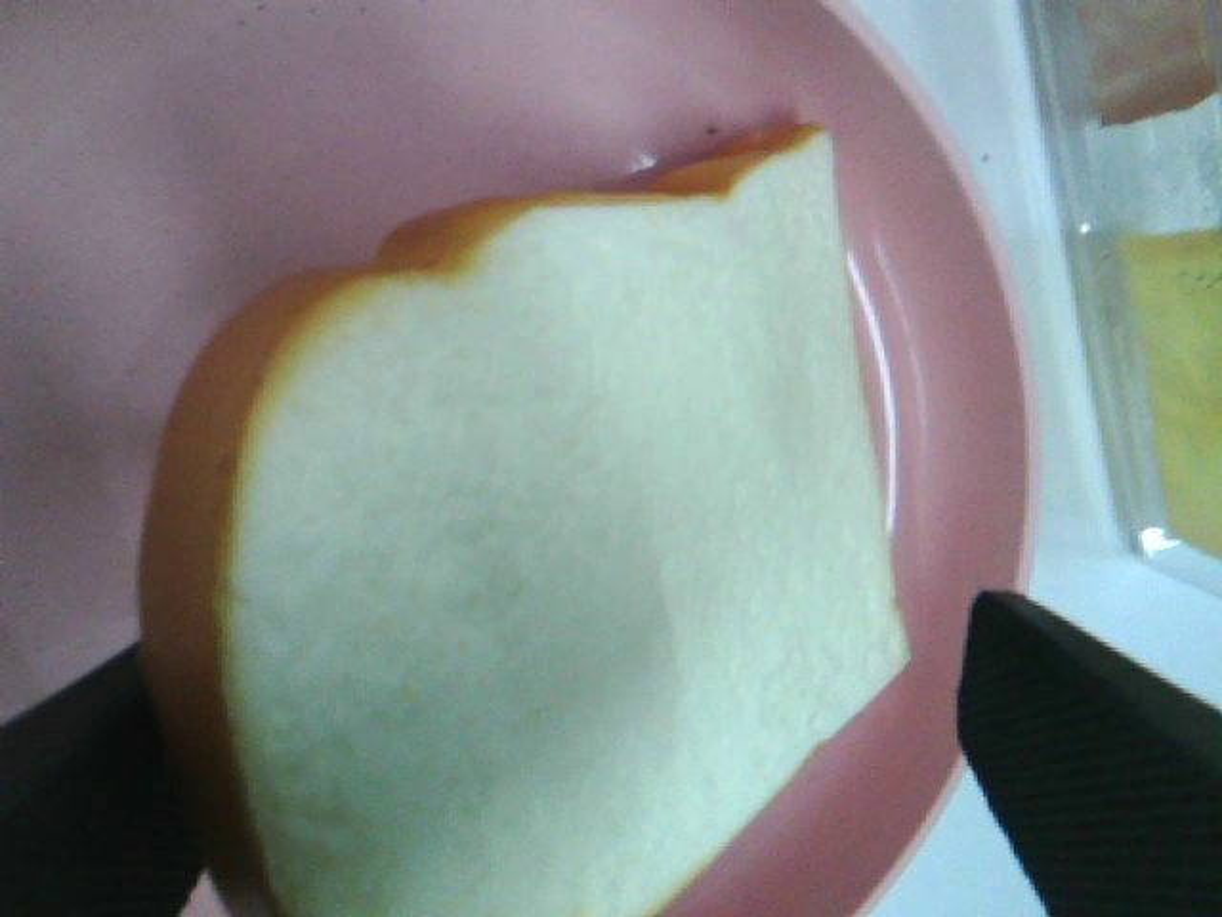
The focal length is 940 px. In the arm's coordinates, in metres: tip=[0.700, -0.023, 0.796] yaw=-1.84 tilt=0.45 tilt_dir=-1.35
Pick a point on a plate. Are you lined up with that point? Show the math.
Plate: at (197, 151)
Spot straight below the gripper: (478, 543)
Offset right in the picture ≈ -0.044 m
Offset up in the picture ≈ 0.067 m
Picture right, in the arm's axes = (cos(yaw), sin(yaw)) = (cos(-1.84), sin(-1.84)) = (-0.266, -0.964)
Picture up, in the arm's axes = (-sin(yaw), cos(yaw)) = (0.964, -0.266)
Move = offset right · picture right + offset up · picture up = -0.044 · (-0.266, -0.964) + 0.067 · (0.964, -0.266) = (0.076, 0.025) m
Goal = tip + move = (0.700, -0.023) + (0.076, 0.025) = (0.776, 0.002) m
Length of the move = √(0.076² + 0.025²) = 0.080 m
Lined up (within 0.02 m)? 0.080 ≥ 0.02, so no
